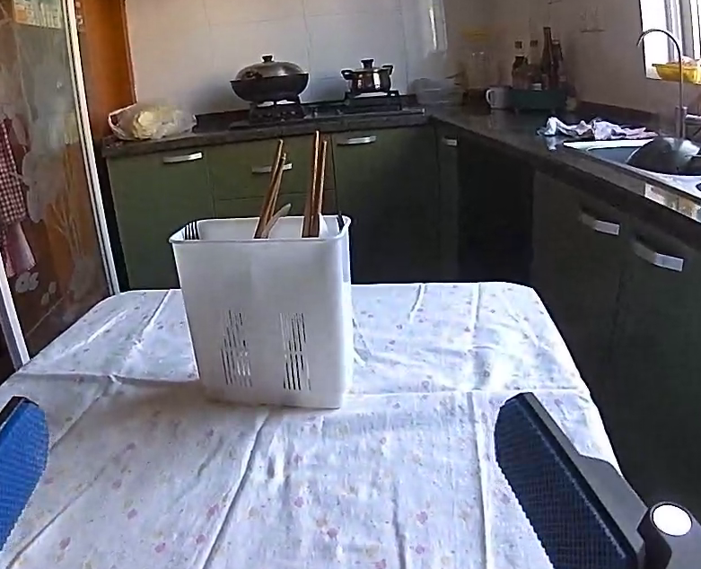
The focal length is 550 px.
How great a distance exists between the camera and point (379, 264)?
2.24 metres

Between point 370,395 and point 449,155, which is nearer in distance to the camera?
point 370,395

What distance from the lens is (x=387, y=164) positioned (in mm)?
2073

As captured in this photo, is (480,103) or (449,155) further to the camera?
(480,103)

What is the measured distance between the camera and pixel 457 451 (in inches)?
16.32

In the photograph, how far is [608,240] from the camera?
903 mm

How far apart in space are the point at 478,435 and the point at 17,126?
1.47 metres

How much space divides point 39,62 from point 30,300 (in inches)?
30.66

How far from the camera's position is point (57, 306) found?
60.62 inches

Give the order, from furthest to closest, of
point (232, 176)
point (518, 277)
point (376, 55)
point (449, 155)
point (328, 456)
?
point (376, 55)
point (232, 176)
point (449, 155)
point (518, 277)
point (328, 456)

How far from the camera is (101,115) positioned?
2000 mm

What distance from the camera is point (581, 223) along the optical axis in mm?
1002

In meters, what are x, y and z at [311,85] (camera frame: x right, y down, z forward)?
(-0.163, -0.919, 2.449)

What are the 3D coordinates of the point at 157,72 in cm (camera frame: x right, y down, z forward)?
(-88.5, -99.7, 234.4)

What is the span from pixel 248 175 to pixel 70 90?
0.74 metres

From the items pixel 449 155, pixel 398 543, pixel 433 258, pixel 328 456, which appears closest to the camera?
pixel 398 543

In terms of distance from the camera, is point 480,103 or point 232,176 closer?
point 232,176

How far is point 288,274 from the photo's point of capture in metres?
0.43

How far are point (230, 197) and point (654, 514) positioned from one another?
6.832 feet

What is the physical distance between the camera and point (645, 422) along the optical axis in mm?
800

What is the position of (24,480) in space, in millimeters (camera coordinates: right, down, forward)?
(-65, 42, 94)

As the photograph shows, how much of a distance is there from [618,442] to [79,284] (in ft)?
5.46

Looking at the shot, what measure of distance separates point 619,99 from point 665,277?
119.0cm
